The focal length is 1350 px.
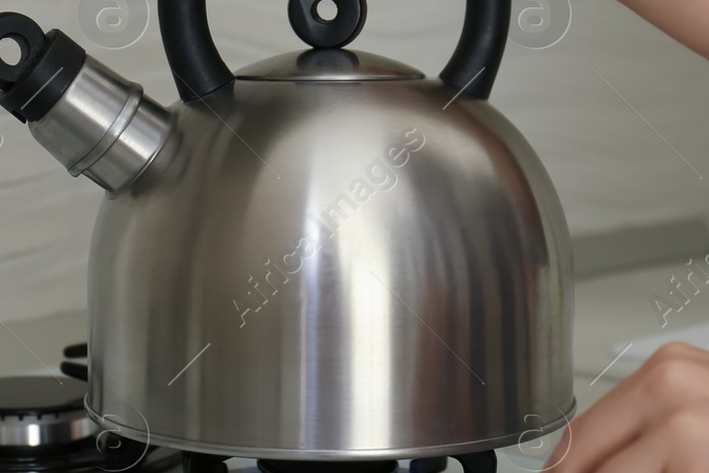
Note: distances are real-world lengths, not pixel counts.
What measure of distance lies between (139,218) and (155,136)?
40 millimetres

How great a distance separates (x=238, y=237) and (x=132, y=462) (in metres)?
0.22

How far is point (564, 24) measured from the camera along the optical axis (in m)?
1.53

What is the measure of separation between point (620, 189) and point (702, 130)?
0.67ft

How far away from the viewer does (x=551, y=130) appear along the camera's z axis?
151 centimetres

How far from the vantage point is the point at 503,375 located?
2.03ft

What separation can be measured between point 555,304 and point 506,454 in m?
0.22

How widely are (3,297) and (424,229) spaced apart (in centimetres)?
53

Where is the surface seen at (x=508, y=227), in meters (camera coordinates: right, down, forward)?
(0.07, 0.00, 0.63)

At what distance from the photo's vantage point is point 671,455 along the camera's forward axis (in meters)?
0.50

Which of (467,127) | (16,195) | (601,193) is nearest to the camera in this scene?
(467,127)

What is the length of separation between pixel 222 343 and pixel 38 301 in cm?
50

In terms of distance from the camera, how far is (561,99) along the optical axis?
152 centimetres

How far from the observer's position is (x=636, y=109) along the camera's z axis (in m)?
1.64

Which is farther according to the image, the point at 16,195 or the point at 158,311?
the point at 16,195

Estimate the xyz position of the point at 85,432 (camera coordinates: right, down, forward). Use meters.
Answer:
(-0.16, 0.11, 0.78)

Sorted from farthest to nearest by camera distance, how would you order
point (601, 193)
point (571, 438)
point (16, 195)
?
point (601, 193) → point (16, 195) → point (571, 438)

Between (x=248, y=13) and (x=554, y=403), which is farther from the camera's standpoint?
(x=248, y=13)

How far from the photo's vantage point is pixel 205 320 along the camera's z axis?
59 cm

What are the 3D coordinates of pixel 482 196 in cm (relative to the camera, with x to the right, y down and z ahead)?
(6, -2, 62)

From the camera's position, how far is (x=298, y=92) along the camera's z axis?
0.63 meters

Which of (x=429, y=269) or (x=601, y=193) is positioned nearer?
(x=429, y=269)

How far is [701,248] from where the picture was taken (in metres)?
1.74
